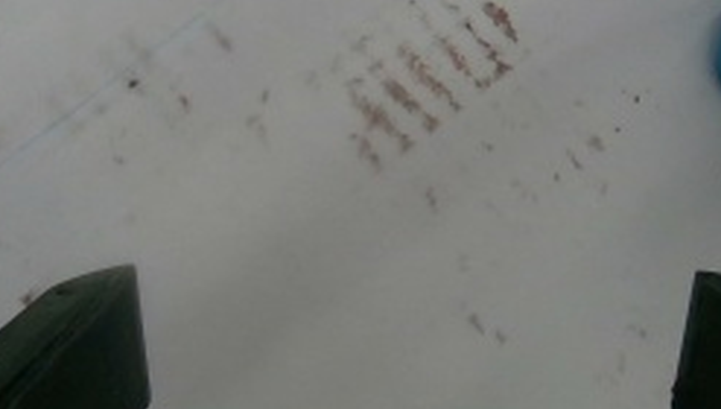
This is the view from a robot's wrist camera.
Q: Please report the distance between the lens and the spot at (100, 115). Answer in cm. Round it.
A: 20 cm
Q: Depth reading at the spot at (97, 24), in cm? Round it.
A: 21 cm
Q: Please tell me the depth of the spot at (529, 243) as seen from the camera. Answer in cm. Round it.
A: 22 cm
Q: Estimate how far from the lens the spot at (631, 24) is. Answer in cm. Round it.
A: 23 cm
